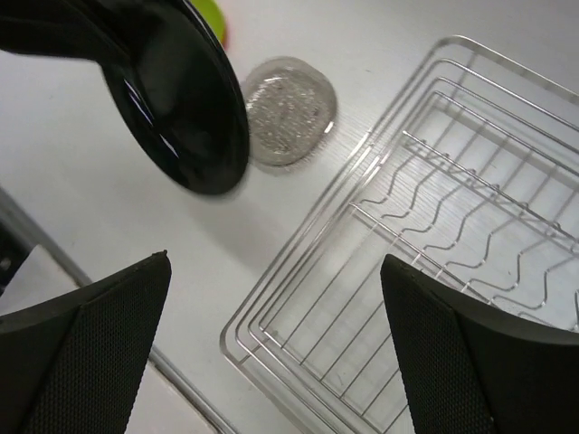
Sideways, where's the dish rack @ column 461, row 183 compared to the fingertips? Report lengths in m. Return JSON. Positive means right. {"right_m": 0.214}
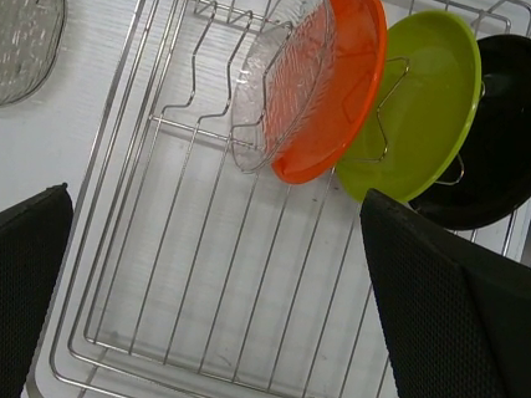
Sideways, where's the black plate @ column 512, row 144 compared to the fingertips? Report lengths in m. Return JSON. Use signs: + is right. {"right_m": 0.191}
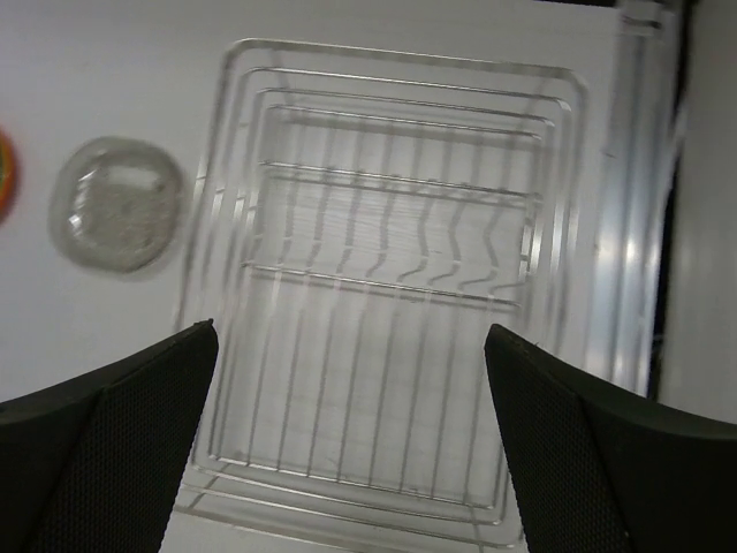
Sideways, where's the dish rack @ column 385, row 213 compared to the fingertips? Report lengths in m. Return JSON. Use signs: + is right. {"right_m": 0.022}
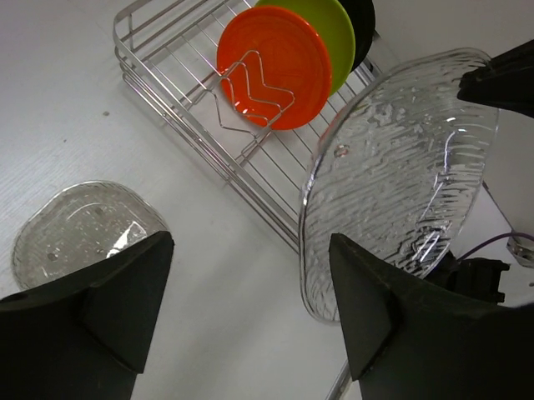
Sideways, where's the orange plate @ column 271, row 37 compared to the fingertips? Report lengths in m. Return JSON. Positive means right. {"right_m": 0.016}
